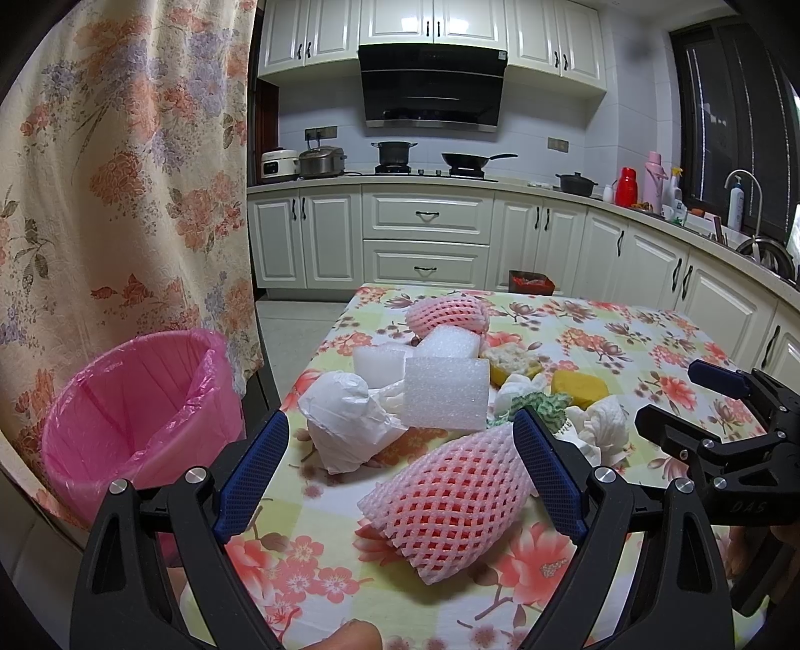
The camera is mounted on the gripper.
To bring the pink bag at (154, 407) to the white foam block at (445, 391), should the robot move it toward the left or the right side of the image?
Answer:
right
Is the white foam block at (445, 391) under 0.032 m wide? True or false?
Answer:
false
